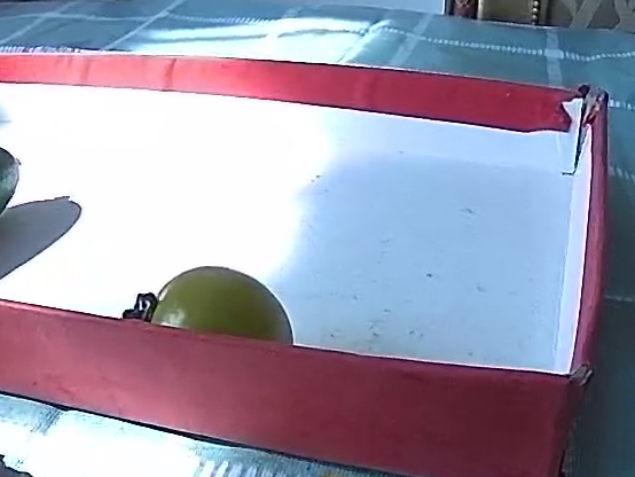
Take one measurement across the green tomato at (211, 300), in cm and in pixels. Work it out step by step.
Actual size: about 3.0 cm
Opposite edges: (160, 293), (284, 310)
Apparent size = sqrt((284 - 160)^2 + (310 - 293)^2) = 125 px
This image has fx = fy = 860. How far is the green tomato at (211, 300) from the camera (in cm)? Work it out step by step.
Depth = focal length * actual size / apparent size = 860 * 3.0 / 125 = 20.6 cm
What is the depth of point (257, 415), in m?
0.191
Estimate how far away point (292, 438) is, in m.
0.193
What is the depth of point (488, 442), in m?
0.182
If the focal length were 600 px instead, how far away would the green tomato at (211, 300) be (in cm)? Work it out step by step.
Depth = focal length * actual size / apparent size = 600 * 3.0 / 125 = 14.4 cm
